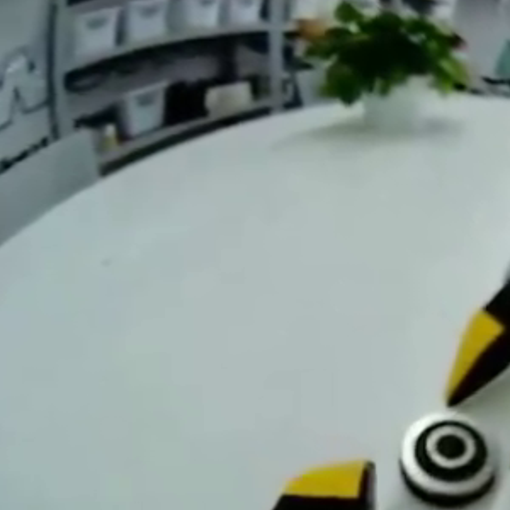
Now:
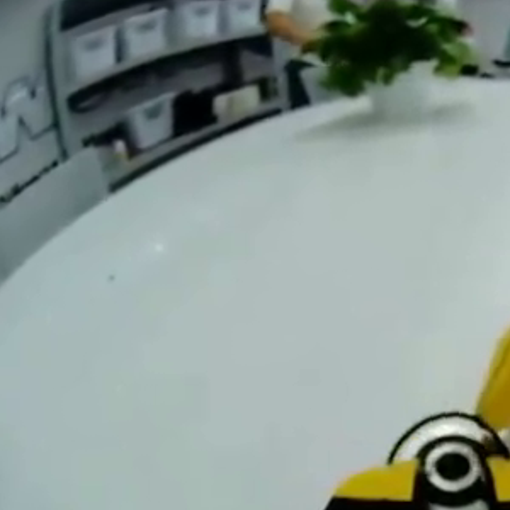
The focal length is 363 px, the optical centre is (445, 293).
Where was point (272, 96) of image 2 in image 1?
[263, 94]
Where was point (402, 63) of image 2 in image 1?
[398, 76]
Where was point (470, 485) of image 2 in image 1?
[466, 463]
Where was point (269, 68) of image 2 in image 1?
[263, 66]
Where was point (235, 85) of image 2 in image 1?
[228, 80]
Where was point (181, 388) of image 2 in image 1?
[182, 370]
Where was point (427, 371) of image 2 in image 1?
[420, 364]
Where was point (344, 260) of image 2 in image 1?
[341, 261]
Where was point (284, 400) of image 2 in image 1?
[287, 384]
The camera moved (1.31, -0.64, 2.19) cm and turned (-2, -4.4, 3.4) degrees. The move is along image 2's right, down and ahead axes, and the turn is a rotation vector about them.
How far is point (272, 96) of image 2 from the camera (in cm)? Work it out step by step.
Same point in image 1: (263, 94)
Lens distortion: too large to triangulate
Depth: about 207.9 cm
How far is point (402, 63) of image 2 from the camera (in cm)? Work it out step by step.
Same point in image 1: (398, 76)
Lens distortion: too large to triangulate
Depth: about 59.6 cm
